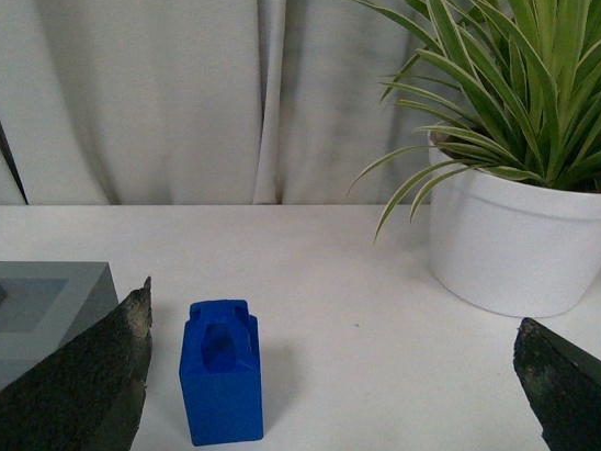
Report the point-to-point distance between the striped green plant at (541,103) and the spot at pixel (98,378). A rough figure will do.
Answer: 38 centimeters
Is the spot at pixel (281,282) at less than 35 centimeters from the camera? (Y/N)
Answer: N
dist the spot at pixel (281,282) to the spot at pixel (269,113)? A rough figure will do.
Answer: 20 centimeters
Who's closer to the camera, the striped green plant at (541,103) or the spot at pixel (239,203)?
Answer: the striped green plant at (541,103)
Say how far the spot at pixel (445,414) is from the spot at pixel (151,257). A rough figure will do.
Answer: 33 centimeters
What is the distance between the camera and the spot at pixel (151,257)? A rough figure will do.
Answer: 47 centimeters
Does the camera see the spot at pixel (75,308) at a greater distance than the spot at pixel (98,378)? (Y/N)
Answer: Y
